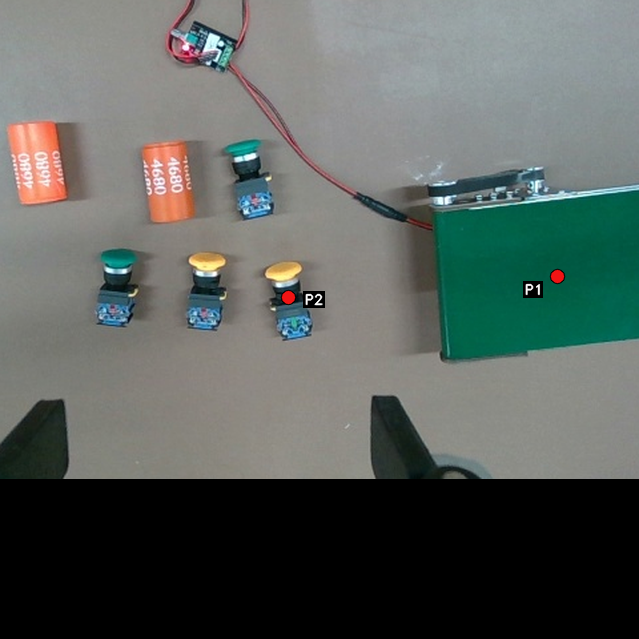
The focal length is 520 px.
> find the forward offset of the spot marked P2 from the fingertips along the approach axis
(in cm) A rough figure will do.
Approx. 38 cm.
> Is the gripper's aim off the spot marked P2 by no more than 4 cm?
No.
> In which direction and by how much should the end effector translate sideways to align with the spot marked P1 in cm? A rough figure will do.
Right: 30 cm.
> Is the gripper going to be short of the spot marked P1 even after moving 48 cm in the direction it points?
No.
